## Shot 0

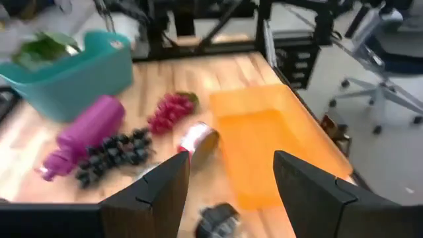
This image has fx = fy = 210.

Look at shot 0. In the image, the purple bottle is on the left.
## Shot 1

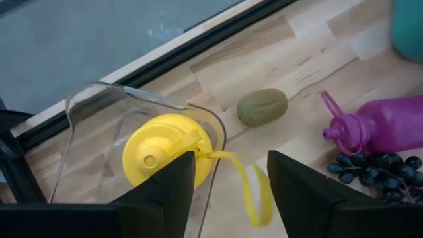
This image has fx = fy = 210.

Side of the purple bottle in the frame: right.
